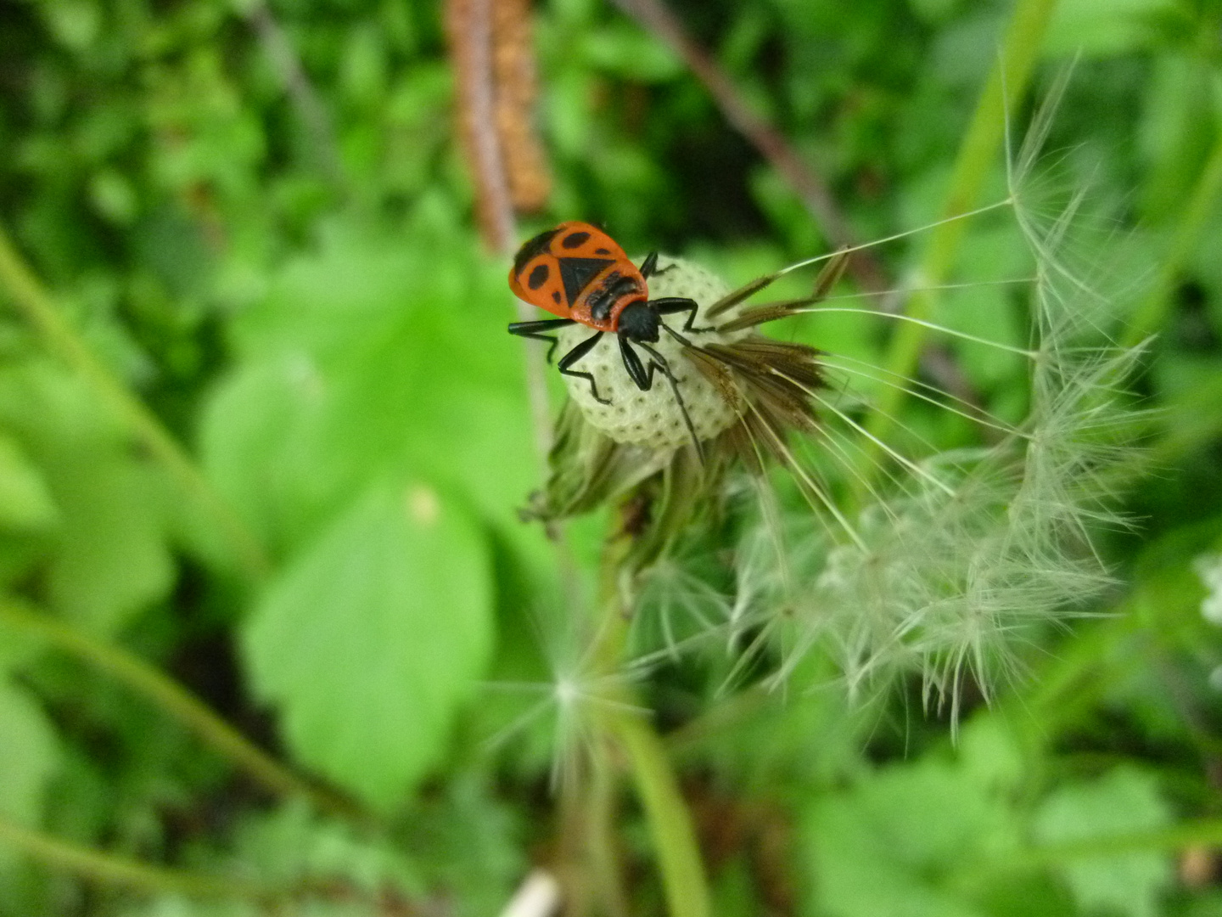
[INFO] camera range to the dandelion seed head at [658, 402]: 82 millimetres
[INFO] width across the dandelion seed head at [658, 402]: 11 millimetres
